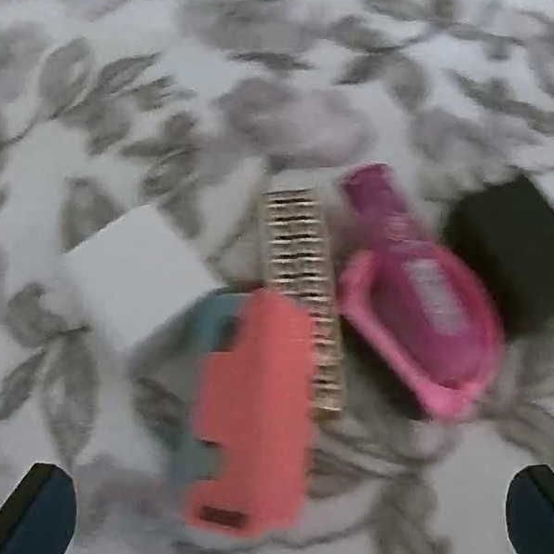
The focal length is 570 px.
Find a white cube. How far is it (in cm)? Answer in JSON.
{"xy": [136, 276], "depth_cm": 17.6}
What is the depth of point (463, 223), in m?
0.193
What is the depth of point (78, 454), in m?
0.180
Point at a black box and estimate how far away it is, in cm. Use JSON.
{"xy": [524, 248], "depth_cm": 18.4}
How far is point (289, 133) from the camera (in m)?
0.232
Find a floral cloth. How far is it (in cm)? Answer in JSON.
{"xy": [195, 1], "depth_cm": 26.2}
